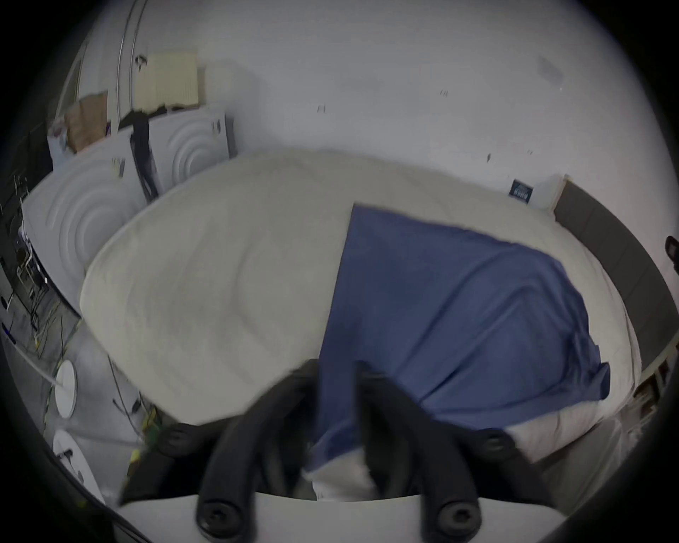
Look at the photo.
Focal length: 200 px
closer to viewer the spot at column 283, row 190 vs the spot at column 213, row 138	The spot at column 283, row 190
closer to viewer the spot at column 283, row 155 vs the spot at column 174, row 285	The spot at column 174, row 285
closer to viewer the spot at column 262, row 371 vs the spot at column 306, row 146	The spot at column 262, row 371
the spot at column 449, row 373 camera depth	0.194 m
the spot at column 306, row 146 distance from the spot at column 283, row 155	0.298 m
